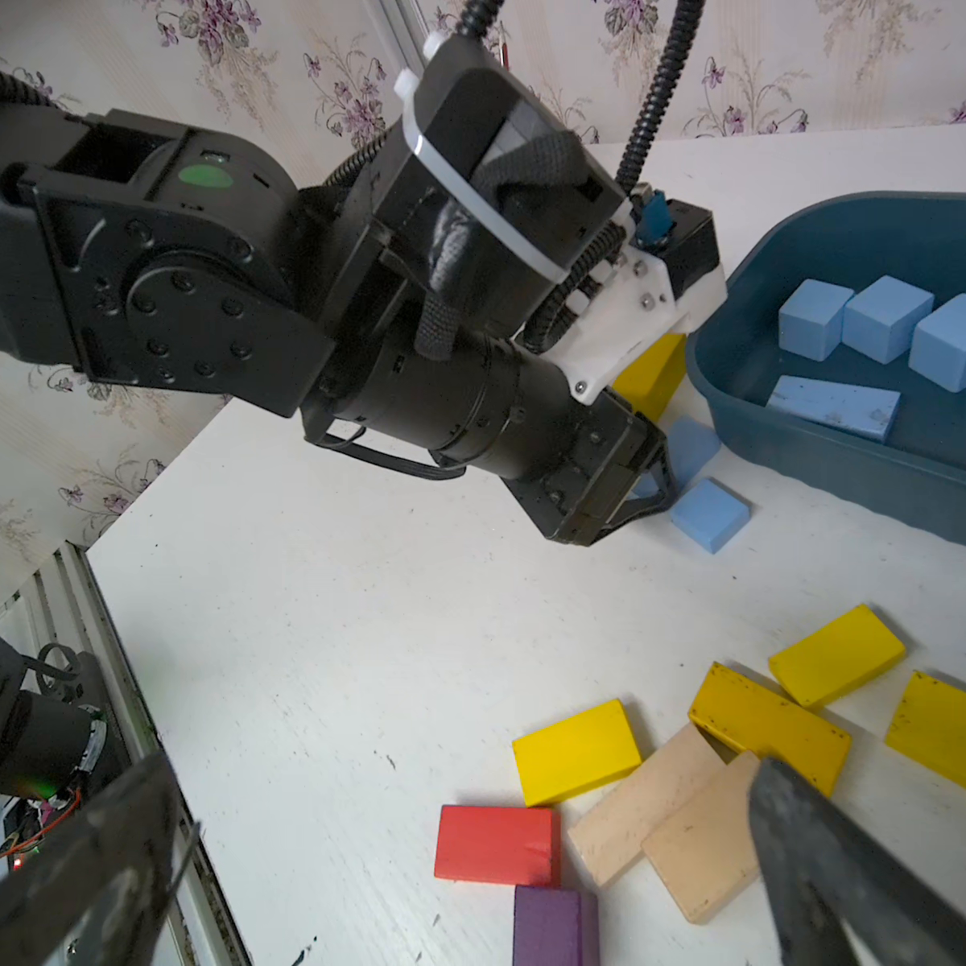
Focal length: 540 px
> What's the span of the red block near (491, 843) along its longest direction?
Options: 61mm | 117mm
61mm
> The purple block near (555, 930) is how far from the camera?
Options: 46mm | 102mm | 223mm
223mm
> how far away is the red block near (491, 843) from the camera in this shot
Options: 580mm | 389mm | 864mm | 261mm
261mm
